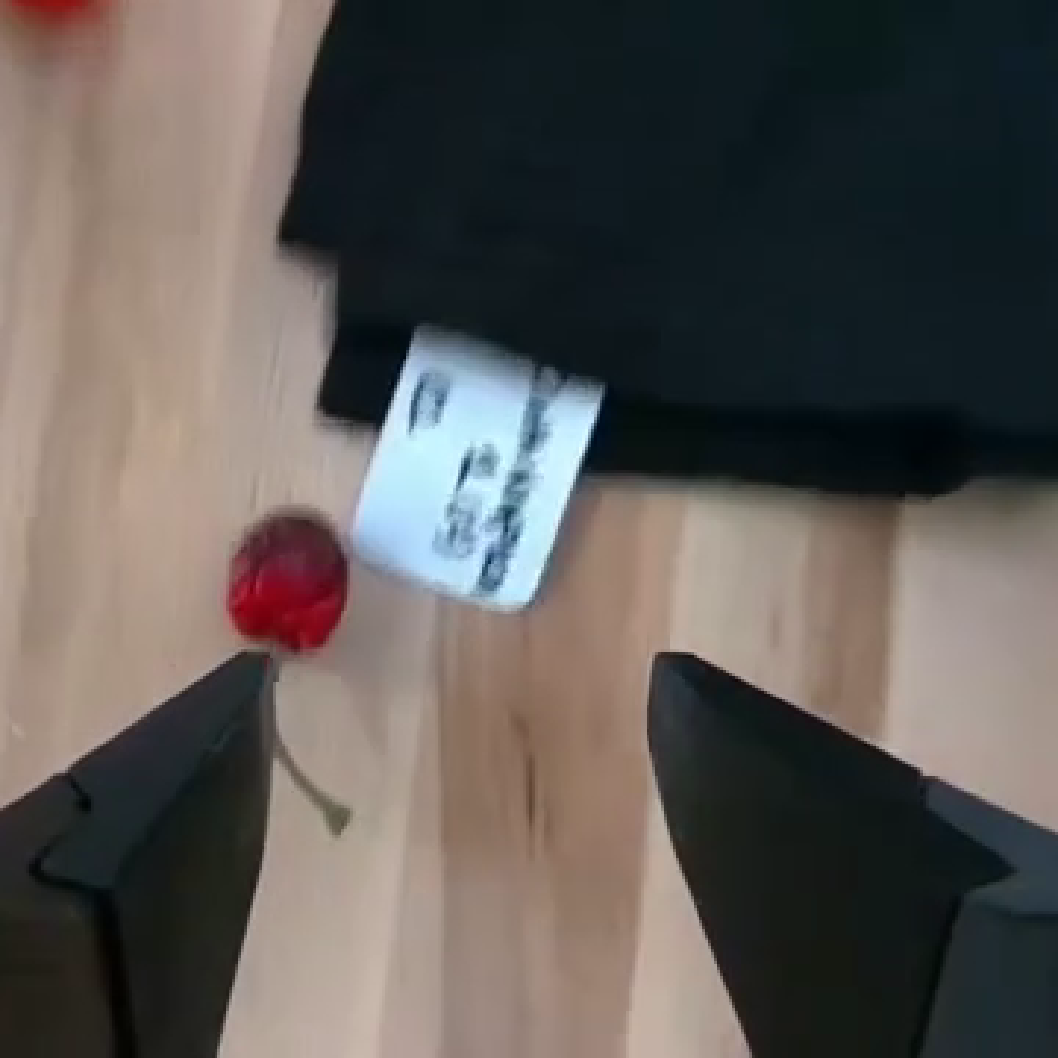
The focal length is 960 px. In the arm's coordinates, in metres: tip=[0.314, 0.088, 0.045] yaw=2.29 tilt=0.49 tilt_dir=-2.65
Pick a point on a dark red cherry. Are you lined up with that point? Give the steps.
Dark red cherry: pixel (292, 583)
Going straight down, the gripper lands at: (412, 688)
Error right in the image ≈ -0.022 m
Error up in the image ≈ 0.018 m
Image right, in the arm's axes = (cos(yaw), sin(yaw)) = (cos(2.29), sin(2.29)) = (-0.659, 0.752)
Image up, in the arm's axes = (-sin(yaw), cos(yaw)) = (-0.752, -0.659)
Move = error right × image right + error up × image up = -0.022 × (-0.659, 0.752) + 0.018 × (-0.752, -0.659) = (0.001, -0.028) m
Goal = tip + move = (0.314, 0.088) + (0.001, -0.028) = (0.315, 0.060) m
Length of the move = √(0.001² + (-0.028)²) = 0.028 m
Lined up (within 0.02 m)? 0.028 ≥ 0.02, so no
